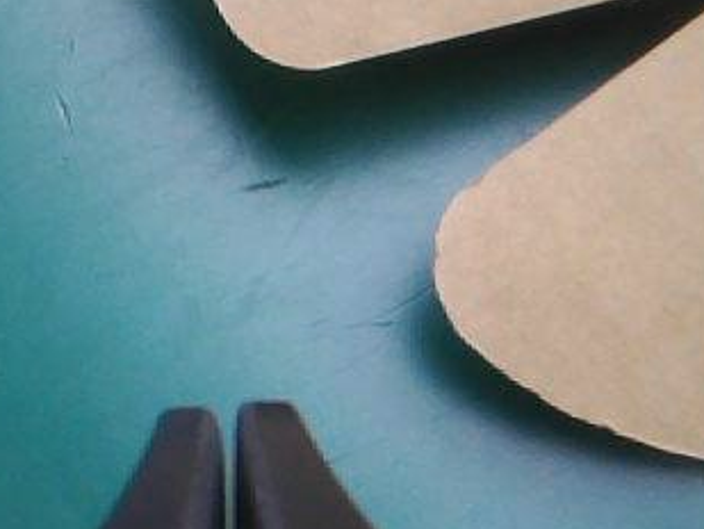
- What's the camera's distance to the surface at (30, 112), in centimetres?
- 26.0 cm
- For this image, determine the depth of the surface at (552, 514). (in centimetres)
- 24.4 cm
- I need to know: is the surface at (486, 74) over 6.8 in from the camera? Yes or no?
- yes
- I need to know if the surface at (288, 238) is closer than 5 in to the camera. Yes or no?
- no
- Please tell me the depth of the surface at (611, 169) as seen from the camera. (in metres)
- 0.243 m
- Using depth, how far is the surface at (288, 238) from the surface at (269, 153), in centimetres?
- 2.1 cm
